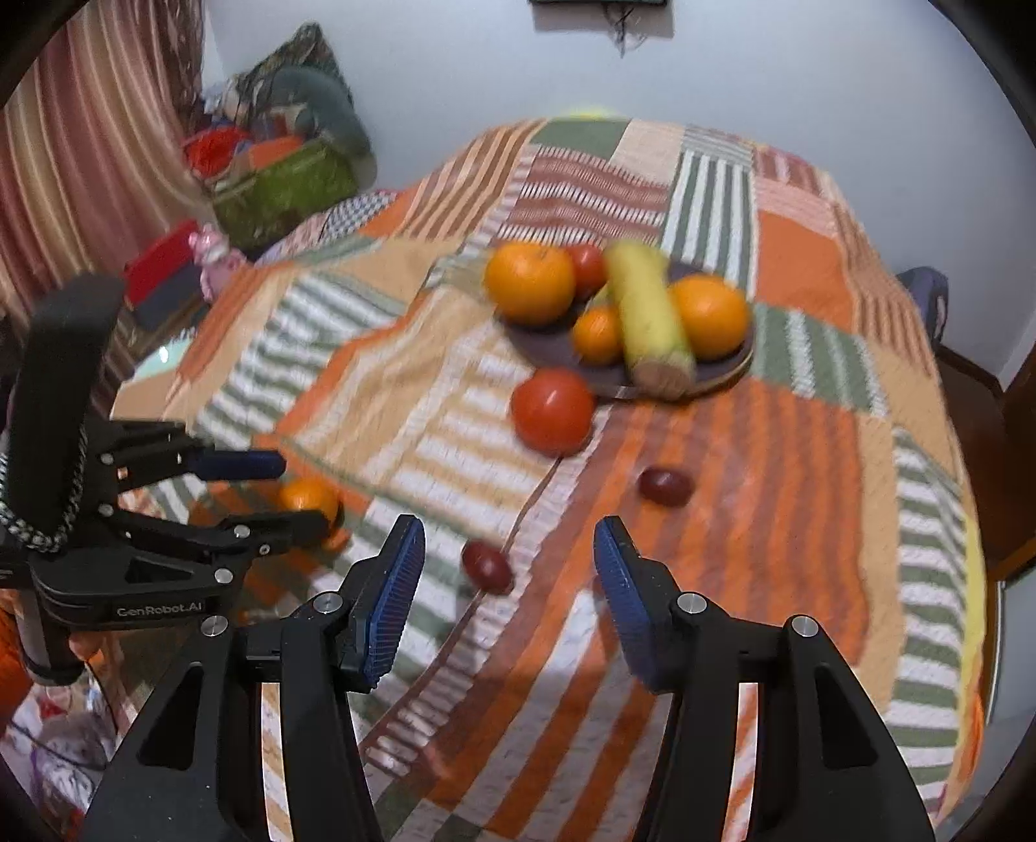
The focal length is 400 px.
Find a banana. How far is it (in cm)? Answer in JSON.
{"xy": [648, 318], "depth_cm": 20.4}
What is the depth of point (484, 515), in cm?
19.4
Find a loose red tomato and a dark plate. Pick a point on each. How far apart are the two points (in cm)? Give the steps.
Loose red tomato: at (552, 410), depth ≈ 20.0 cm
Dark plate: at (726, 376), depth ≈ 21.6 cm
Difference across the image ≈ 11.3 cm
Depth difference = 21.6 - 20.0 = 1.6 cm
Total distance = √(difference across the image² + depth difference²) = √(11.3² + 1.6²) = 11.4 cm
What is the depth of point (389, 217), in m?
0.463
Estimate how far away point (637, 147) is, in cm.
42.3
